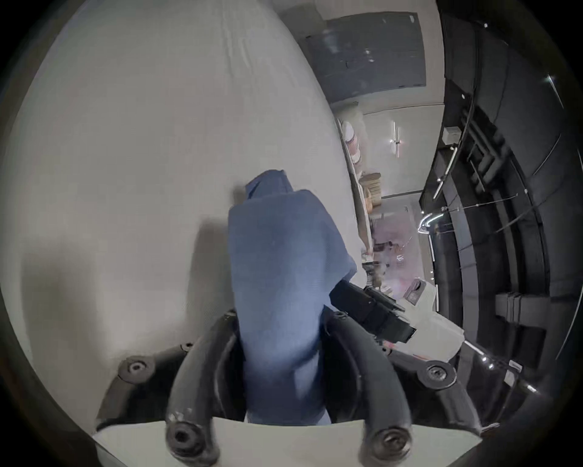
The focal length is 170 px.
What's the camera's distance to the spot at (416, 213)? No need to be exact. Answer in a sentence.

From the viewpoint of this photo, the spot at (416, 213) is 549 cm away.

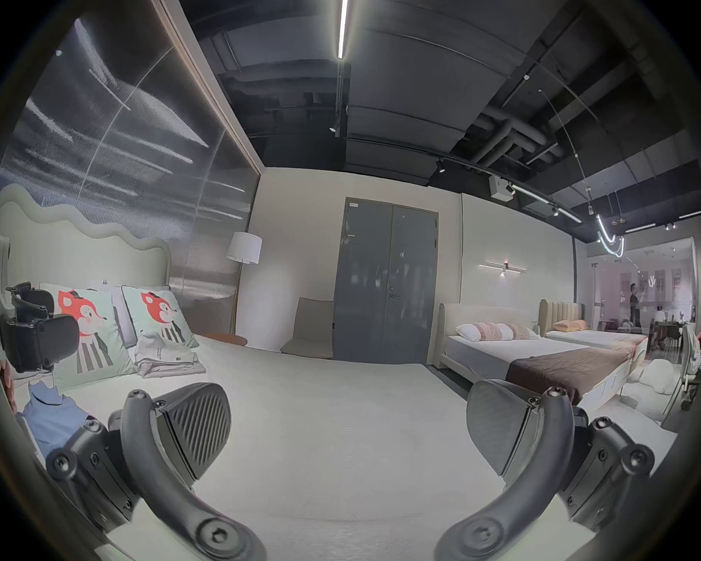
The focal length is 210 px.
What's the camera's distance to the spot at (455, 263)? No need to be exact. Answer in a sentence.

From the viewpoint of this photo, the spot at (455, 263) is 303 cm away.

